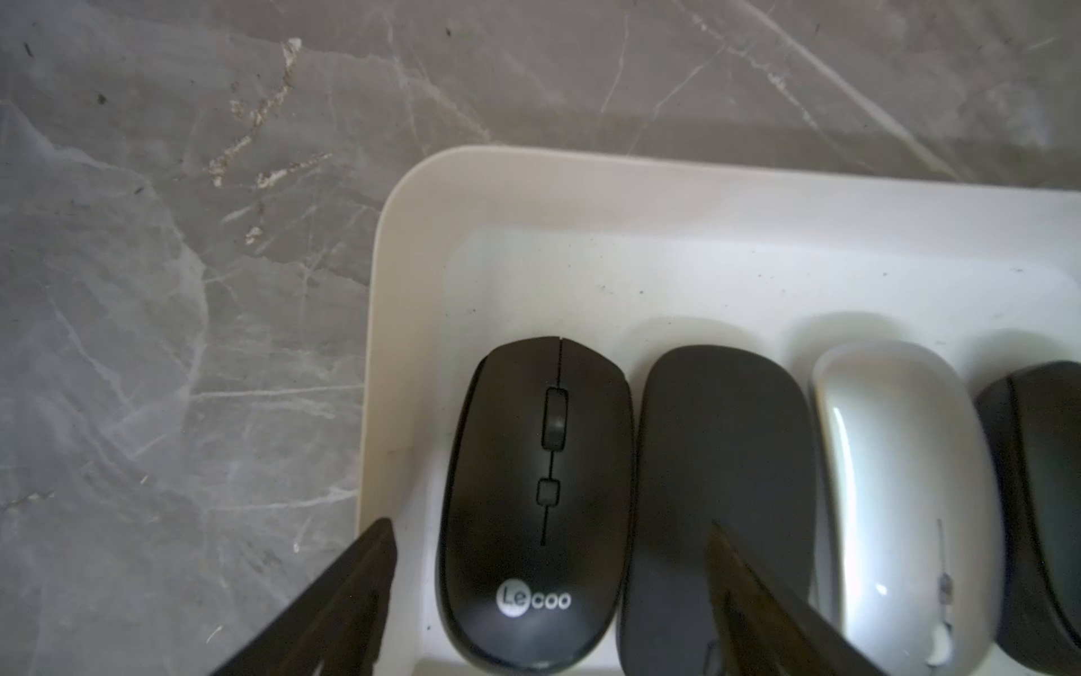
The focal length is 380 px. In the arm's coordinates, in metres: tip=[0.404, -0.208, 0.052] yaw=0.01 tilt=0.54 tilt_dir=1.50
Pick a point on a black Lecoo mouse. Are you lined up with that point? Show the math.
Black Lecoo mouse: pixel (534, 497)
Going straight down, the gripper lands at: (541, 522)
Error right in the picture ≈ -0.002 m
Error up in the picture ≈ 0.006 m
Picture right, in the arm's axes = (cos(yaw), sin(yaw)) = (cos(0.01), sin(0.01)) = (1.000, 0.010)
Picture up, in the arm's axes = (-sin(yaw), cos(yaw)) = (-0.010, 1.000)
Move = error right × picture right + error up × picture up = -0.002 × (1.000, 0.010) + 0.006 × (-0.010, 1.000) = (-0.002, 0.006) m
Target = tip + move = (0.404, -0.208) + (-0.002, 0.006) = (0.402, -0.202) m
Distance to move = √((-0.002)² + 0.006²) = 0.006 m
Lined up (within 0.02 m)? 0.006 < 0.02, so yes
